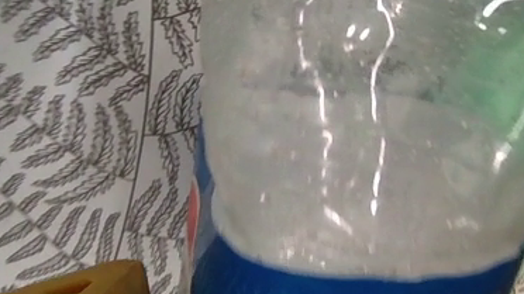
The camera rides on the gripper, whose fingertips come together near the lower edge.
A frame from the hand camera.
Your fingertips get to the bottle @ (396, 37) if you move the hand 1 centimeter right, 5 centimeters up and 0 centimeters back.
